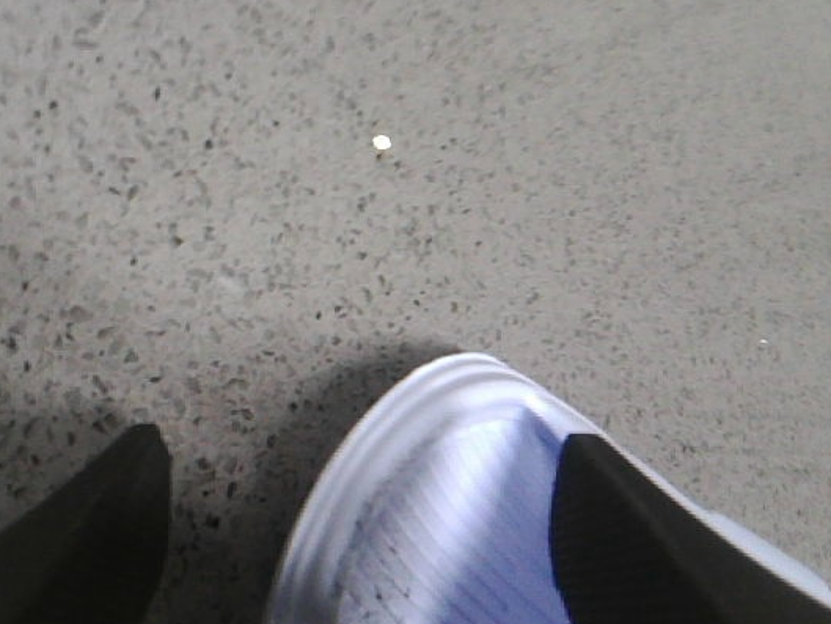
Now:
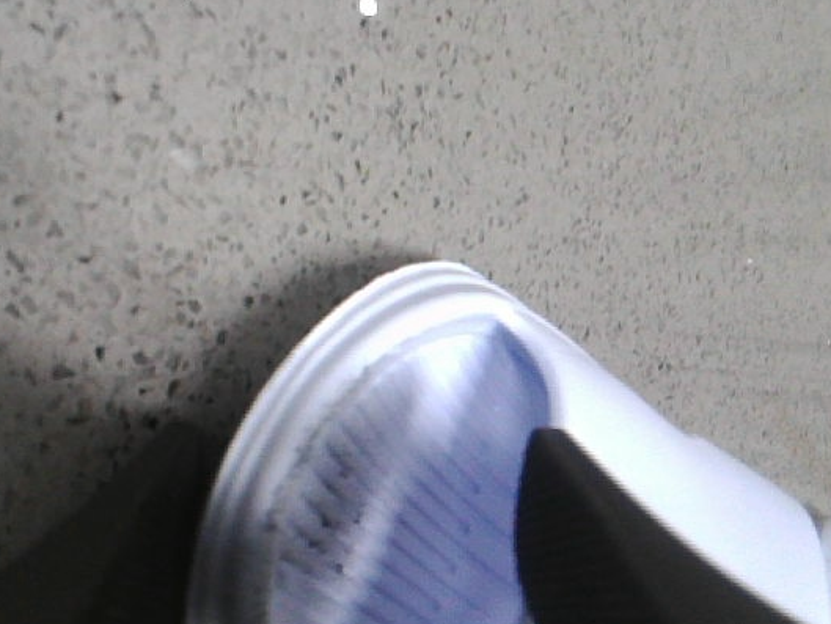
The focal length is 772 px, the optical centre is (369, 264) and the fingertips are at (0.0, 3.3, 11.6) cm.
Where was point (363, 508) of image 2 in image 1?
[411, 584]
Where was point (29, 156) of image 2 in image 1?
[110, 295]
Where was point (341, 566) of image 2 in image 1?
out of view
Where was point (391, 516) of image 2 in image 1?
[437, 594]
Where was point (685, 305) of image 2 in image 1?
[702, 388]
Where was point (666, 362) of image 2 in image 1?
[689, 445]
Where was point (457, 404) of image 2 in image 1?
[492, 486]
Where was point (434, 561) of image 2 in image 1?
out of view
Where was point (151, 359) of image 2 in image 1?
[212, 464]
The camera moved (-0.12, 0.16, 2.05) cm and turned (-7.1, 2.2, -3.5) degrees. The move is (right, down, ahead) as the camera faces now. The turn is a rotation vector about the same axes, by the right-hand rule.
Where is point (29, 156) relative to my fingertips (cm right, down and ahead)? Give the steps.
Match in image 1: (110, 295)
Lens distortion: small
Without the rotation = (110, 295) rotated by (7.1, -2.2, 3.5) degrees = (77, 182)
Parallax in x = 77 - 29 = 48 px
Pixels from centre = 77 - 369 = -292 px
Depth = (focal length × move right - pixels from centre × move ahead) / parallax = (772 × (-0.12) - (-292) × 2.05) / 48 = (-92.64 - (-598.6)) / 48 = 505.96 / 48 = 10.5 cm
Right of the camera = (x - centre x) × depth / focal length = (29 - 369) × 10.5 / 772 = -4.6 cm
Down from the camera = (y - centre y) × depth / focal length = (156 - 264) × 10.5 / 772 = -1.5 cm
Offset = (right, down, depth) - fingertips = (-4.6, -1.5, 10.5) - (0.0, 3.3, 11.6) = (-4.6, -4.8, -1.1) cm
Between the fingers? no
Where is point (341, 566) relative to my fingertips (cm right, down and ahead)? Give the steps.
Match in image 1: out of view, so can't triangulate
Estimated depth ≈ 11.9 cm
Right of the camera = (x - centre x) × depth / focal length = (341 - 369) × 11.9 / 772 = -0.4 cm
Down from the camera = (y - centre y) × depth / focal length = (566 - 264) × 11.9 / 772 = 4.7 cm
Offset = (right, down, depth) - fingertips = (-0.4, 4.7, 11.9) - (0.0, 3.3, 11.6) = (-0.4, 1.4, 0.3) cm
Between the fingers? maybe
